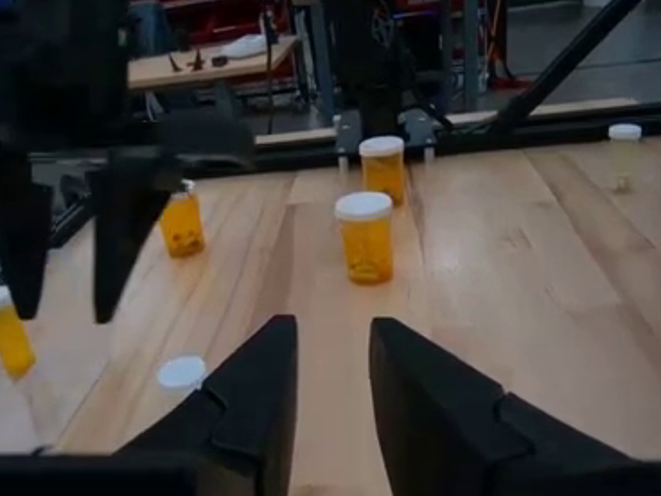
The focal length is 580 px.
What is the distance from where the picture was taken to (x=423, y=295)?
0.46 metres

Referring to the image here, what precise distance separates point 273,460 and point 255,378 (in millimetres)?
12

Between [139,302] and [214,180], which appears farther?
[214,180]

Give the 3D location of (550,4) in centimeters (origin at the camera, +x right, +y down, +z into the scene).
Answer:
(189.7, -210.9, 515.3)

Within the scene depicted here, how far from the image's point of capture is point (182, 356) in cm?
41.6

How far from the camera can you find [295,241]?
0.57 metres

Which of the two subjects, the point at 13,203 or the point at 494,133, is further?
the point at 494,133

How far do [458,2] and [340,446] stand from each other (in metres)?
2.62

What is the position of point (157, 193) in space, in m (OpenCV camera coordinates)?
(-0.086, -0.027, 0.283)

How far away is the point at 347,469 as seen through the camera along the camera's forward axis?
31.1 centimetres

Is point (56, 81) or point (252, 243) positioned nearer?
point (56, 81)

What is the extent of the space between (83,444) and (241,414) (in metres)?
0.33

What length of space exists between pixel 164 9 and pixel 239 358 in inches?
127.80

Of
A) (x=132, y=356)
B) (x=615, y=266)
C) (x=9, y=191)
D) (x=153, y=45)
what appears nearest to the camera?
(x=9, y=191)

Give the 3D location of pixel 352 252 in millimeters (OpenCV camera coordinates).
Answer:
(17, 4, 475)

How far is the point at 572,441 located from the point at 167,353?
0.39 m

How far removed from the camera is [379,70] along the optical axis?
686 mm

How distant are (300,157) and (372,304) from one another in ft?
1.17

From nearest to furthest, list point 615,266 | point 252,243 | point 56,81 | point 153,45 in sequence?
point 56,81, point 615,266, point 252,243, point 153,45

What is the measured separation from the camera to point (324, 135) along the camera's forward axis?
81.8 cm

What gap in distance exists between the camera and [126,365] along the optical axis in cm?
41.0

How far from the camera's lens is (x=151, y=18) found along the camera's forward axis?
2762 mm

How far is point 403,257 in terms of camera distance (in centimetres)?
51.8
